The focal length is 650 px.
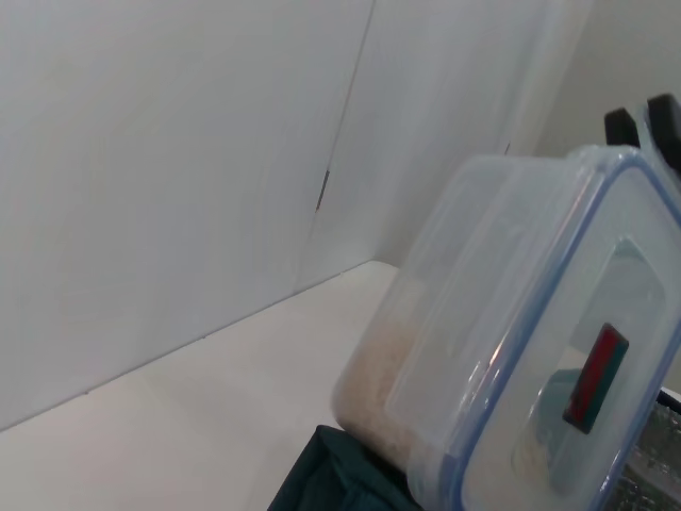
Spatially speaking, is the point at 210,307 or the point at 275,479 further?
the point at 210,307

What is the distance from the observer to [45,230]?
37.3 centimetres

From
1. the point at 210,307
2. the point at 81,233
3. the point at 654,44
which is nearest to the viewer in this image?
the point at 81,233

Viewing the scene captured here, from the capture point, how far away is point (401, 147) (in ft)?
2.492

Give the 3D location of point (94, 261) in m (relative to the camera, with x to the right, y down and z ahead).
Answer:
(-0.153, 0.002, 0.418)

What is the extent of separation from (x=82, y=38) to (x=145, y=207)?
0.126m

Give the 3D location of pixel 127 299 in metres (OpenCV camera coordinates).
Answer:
(-0.148, 0.030, 0.466)

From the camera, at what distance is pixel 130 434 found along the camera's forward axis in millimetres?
459

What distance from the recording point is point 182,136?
0.434 m

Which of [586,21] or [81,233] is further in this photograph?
[586,21]

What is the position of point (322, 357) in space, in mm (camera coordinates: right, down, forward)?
(-10, 98, 639)

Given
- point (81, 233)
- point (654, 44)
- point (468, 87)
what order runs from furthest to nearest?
1. point (654, 44)
2. point (468, 87)
3. point (81, 233)

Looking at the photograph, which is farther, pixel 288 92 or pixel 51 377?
pixel 288 92

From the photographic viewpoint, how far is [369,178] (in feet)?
2.367

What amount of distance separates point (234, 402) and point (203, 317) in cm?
8.5

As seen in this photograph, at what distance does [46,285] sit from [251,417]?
19.8cm

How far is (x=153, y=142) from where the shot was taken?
41.3 cm

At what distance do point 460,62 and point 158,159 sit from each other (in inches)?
19.59

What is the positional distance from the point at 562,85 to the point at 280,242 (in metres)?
1.026

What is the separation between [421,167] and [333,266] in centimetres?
19.2

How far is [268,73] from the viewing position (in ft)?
1.583

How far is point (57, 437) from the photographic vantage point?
0.438 m

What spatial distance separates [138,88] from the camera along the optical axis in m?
0.383
